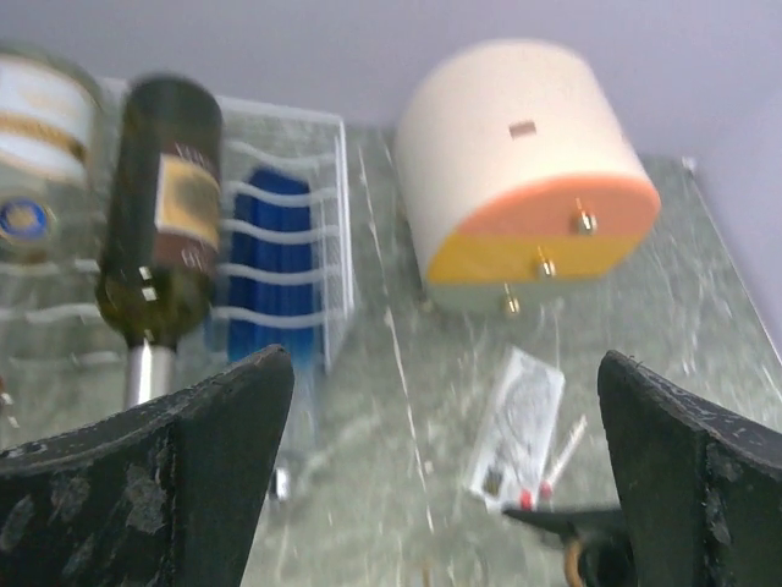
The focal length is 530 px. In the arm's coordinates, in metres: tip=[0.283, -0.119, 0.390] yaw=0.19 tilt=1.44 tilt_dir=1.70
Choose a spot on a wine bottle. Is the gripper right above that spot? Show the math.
Wine bottle: at (155, 287)
Going straight down, the gripper lands at: (290, 526)
Error right in the image ≈ -0.125 m
Error up in the image ≈ 0.119 m
Image right, in the arm's axes = (cos(yaw), sin(yaw)) = (cos(0.19), sin(0.19)) = (0.982, 0.189)
Image up, in the arm's axes = (-sin(yaw), cos(yaw)) = (-0.189, 0.982)
Move = error right * image right + error up * image up = -0.125 * (0.982, 0.189) + 0.119 * (-0.189, 0.982) = (-0.145, 0.093) m
Goal = tip + move = (0.283, -0.119) + (-0.145, 0.093) = (0.138, -0.026) m
Length of the move = sqrt((-0.145)^2 + 0.093^2) = 0.172 m
Lined up (within 0.02 m)? 0.172 >= 0.02, so no
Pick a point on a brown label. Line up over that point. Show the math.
Brown label: at (187, 174)
Going straight down, the gripper lands at: (290, 526)
Error right in the image ≈ -0.128 m
Error up in the image ≈ 0.208 m
Image right, in the arm's axes = (cos(yaw), sin(yaw)) = (cos(0.19), sin(0.19)) = (0.982, 0.189)
Image up, in the arm's axes = (-sin(yaw), cos(yaw)) = (-0.189, 0.982)
Move = error right * image right + error up * image up = -0.128 * (0.982, 0.189) + 0.208 * (-0.189, 0.982) = (-0.165, 0.180) m
Goal = tip + move = (0.283, -0.119) + (-0.165, 0.180) = (0.118, 0.061) m
Length of the move = sqrt((-0.165)^2 + 0.180^2) = 0.244 m
Lined up to begin with (within 0.02 m)? 0.244 >= 0.02, so no
